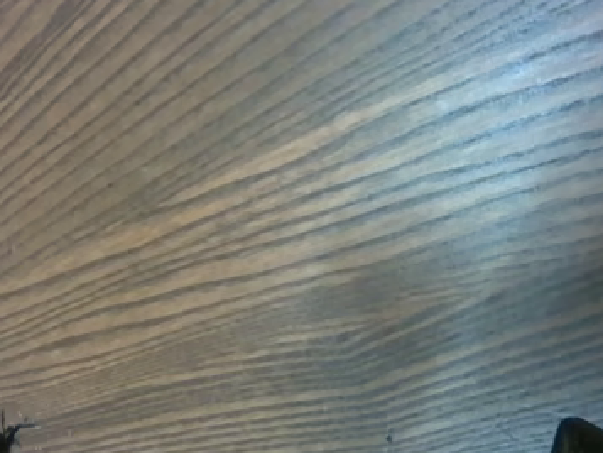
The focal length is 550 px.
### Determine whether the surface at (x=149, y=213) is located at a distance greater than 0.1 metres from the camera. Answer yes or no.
yes

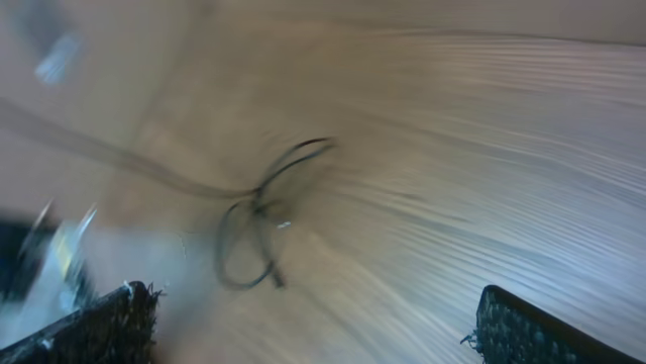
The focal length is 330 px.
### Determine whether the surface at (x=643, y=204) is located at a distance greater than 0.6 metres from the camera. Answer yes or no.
no

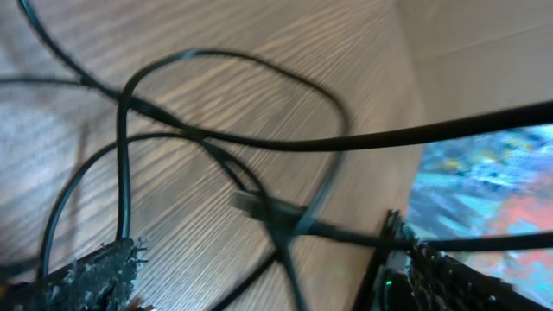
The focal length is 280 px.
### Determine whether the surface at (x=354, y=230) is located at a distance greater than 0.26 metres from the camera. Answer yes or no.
yes

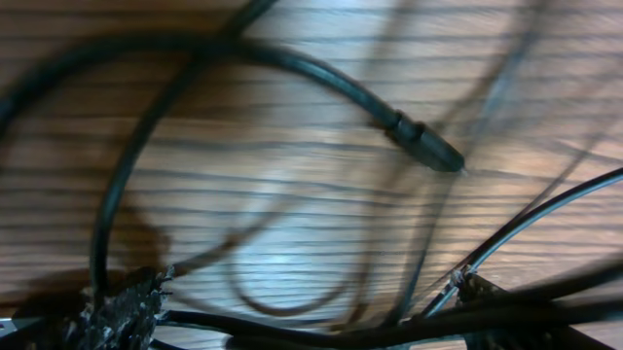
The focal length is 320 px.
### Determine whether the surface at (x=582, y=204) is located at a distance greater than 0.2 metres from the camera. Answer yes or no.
no

